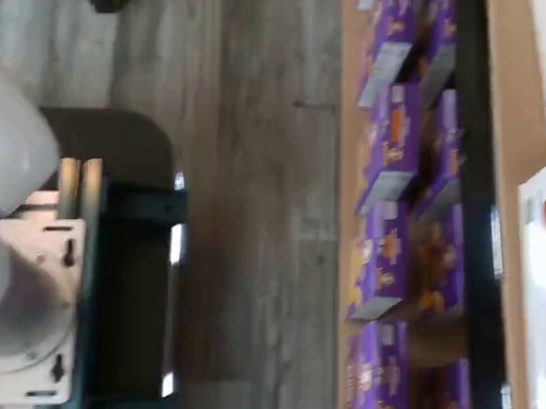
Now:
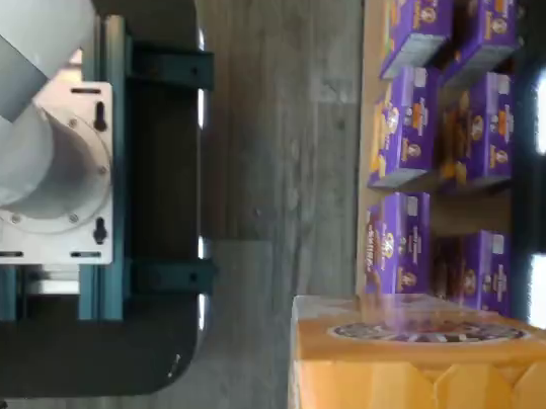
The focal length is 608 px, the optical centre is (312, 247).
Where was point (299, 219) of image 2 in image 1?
[278, 356]
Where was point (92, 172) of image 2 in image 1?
[55, 308]
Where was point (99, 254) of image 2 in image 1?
[55, 393]
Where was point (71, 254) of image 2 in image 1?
[26, 394]
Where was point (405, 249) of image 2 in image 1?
[382, 380]
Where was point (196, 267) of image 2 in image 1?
[158, 406]
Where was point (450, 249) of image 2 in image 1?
[432, 382]
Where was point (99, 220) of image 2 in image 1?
[58, 357]
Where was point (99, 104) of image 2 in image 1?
[70, 241]
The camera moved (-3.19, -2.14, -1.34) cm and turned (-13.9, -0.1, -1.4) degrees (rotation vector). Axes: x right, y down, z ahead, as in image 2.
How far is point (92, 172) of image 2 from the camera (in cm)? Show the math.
Match in image 1: (55, 308)
Lens distortion: small
Without the rotation = (55, 308) rotated by (13.9, 0.1, 1.4) degrees = (55, 153)
Parallax in x = 55 - 92 = -37 px
Pixels from centre = 55 - 312 = -257 px
Depth = (focal length * move right - pixels from centre * move ahead) / parallax = (608 * (-3.19) - (-257) * (-1.34)) / (-37) = (-1939.52 - 344.38) / (-37) = -2283.9 / (-37) = 61.7 cm
